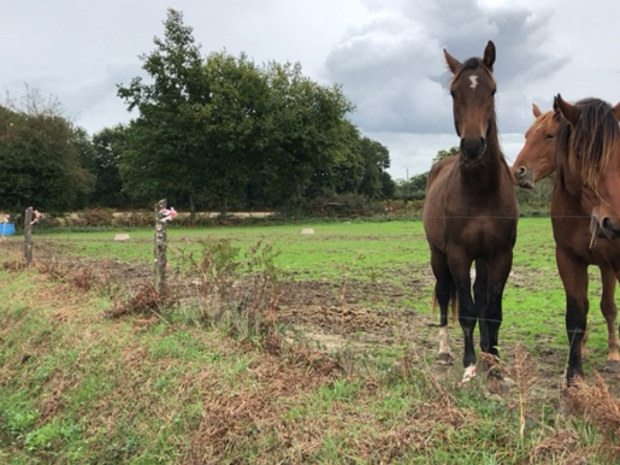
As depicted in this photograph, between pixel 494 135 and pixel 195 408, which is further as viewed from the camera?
pixel 494 135

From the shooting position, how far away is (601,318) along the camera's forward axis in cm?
672

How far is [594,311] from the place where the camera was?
7223mm

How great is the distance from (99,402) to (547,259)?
466 inches

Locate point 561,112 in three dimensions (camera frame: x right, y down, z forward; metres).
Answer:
(1.75, -0.84, 3.78)

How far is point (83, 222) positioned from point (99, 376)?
30900mm

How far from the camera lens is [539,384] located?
13.4ft

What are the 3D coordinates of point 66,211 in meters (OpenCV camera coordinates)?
(-15.63, -1.35, 32.31)

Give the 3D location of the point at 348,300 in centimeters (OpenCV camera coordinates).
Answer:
(58, 104, 800)

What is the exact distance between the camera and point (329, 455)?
9.53 ft

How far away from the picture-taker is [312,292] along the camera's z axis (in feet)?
29.0

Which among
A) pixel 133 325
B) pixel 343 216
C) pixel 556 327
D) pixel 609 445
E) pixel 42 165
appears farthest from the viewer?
pixel 343 216

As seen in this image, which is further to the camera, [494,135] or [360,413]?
[494,135]

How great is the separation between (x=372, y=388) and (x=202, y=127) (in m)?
35.1

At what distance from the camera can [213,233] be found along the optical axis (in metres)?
28.6

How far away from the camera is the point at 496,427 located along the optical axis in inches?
112

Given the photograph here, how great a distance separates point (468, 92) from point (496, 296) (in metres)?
1.72

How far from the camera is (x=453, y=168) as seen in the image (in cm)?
487

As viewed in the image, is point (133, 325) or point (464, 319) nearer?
point (464, 319)

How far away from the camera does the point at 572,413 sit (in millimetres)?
2861

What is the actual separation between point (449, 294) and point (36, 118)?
31556mm

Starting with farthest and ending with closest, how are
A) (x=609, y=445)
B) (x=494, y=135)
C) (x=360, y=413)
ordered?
1. (x=494, y=135)
2. (x=360, y=413)
3. (x=609, y=445)

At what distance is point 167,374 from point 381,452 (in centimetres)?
199
